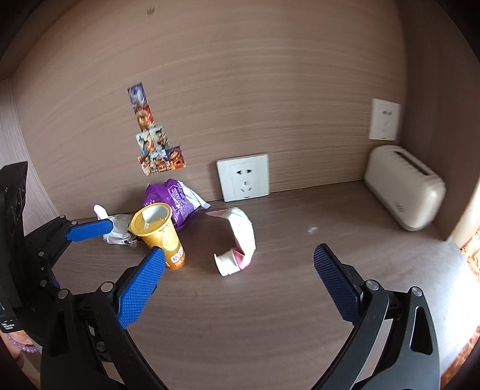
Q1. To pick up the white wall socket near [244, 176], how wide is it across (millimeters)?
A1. 86

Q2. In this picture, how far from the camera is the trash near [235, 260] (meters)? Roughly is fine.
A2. 0.21

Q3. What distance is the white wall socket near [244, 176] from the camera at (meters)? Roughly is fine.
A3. 0.32

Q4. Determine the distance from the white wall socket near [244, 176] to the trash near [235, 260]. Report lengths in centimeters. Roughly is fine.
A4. 15

